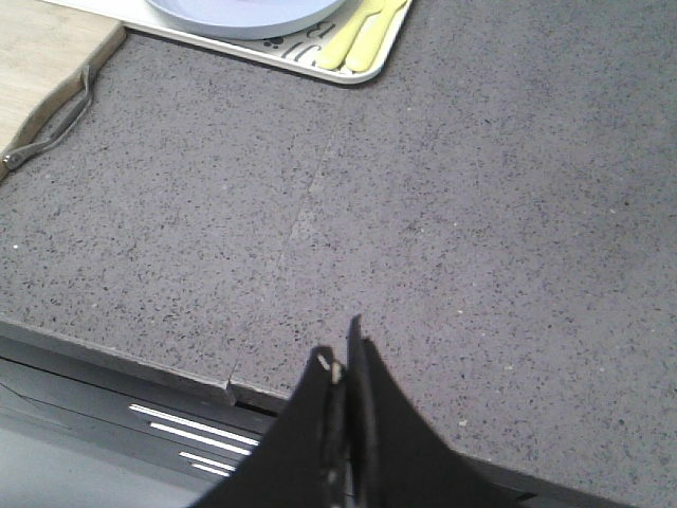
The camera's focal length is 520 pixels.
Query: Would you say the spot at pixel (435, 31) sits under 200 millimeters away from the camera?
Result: nope
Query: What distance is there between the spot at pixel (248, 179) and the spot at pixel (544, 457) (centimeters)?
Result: ~27 centimeters
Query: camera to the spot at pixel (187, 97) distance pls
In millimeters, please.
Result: ~447 millimeters
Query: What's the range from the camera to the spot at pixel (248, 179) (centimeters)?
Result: ~40 centimeters
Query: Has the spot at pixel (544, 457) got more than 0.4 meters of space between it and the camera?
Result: nope
